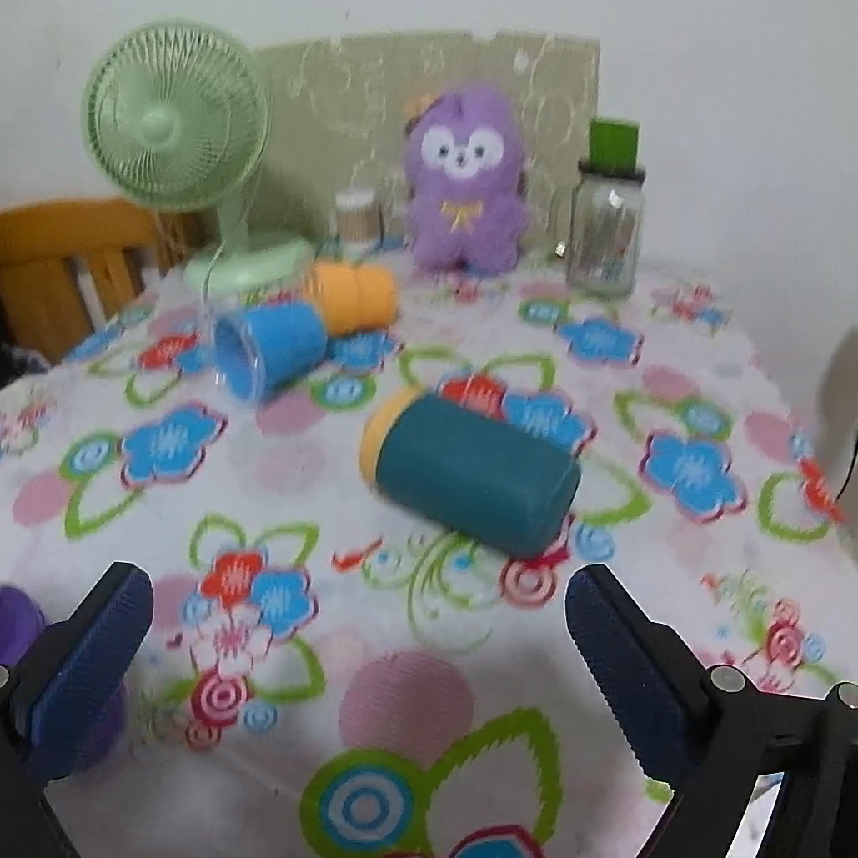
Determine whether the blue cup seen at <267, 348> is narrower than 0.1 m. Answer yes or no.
yes
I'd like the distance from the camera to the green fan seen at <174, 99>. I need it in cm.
41.0 cm
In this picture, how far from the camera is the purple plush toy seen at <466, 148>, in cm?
49.8 cm
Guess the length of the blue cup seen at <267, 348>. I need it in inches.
3.7 in
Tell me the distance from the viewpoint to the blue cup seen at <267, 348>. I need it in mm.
358 mm
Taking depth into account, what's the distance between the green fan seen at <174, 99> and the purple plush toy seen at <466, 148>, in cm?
31.3 cm
